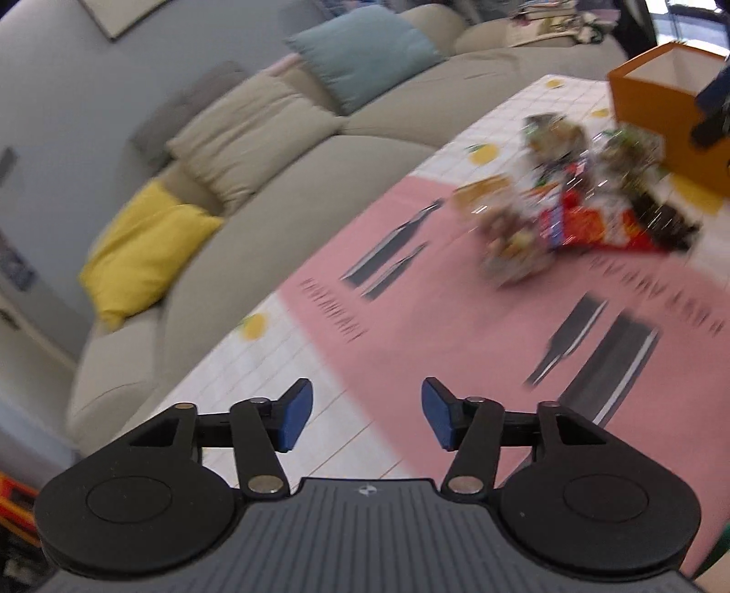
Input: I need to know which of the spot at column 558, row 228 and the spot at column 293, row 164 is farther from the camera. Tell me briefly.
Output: The spot at column 293, row 164 is the farther one.
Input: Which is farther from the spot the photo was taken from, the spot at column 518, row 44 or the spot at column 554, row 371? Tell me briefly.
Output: The spot at column 518, row 44, I'd say.
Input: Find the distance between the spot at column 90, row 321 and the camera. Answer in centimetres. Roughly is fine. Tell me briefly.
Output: It's 117 cm away.
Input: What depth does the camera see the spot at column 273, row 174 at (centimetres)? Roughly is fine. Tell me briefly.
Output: Maybe 88 cm.
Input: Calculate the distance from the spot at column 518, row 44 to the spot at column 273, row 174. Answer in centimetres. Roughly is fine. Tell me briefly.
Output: My estimate is 100 cm.
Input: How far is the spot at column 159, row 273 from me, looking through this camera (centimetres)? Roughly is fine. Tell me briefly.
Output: Its depth is about 79 cm.
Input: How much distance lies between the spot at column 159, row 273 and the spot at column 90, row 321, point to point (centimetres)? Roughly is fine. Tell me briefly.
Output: Close to 81 cm.
